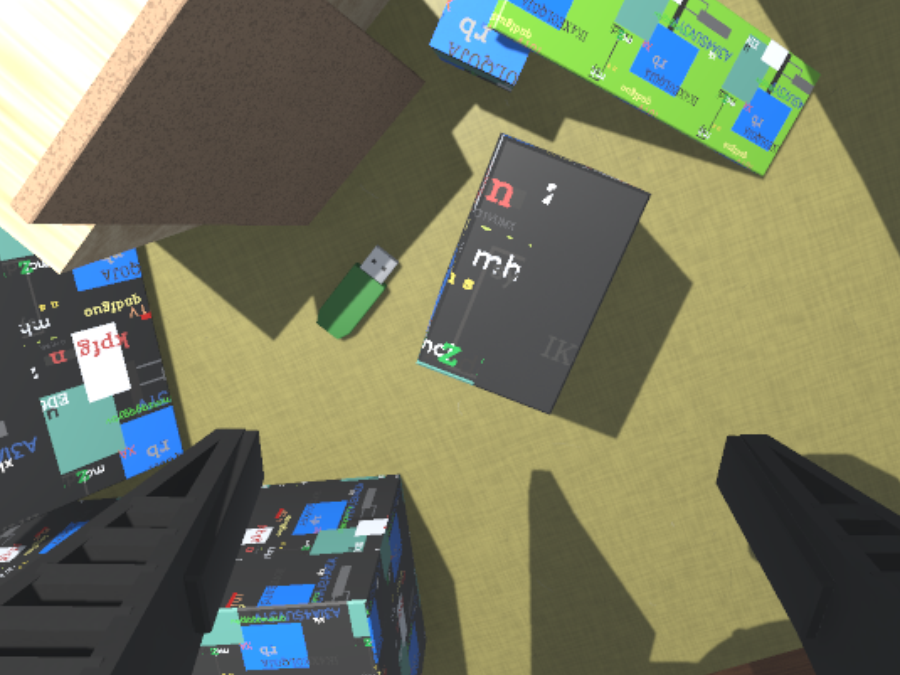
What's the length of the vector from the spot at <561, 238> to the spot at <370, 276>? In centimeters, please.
Approx. 12.8 centimetres
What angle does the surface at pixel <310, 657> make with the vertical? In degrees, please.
Approx. 90°
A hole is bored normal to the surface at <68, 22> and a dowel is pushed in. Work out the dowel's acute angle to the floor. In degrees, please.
Approx. 90°
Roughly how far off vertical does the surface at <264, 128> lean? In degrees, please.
Approx. 12°
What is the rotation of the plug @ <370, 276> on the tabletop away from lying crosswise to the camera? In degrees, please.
Approx. 52°
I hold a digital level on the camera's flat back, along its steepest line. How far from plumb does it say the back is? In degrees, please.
Approx. 72°
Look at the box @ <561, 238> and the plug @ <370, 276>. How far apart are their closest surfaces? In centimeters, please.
Approx. 2.1 centimetres
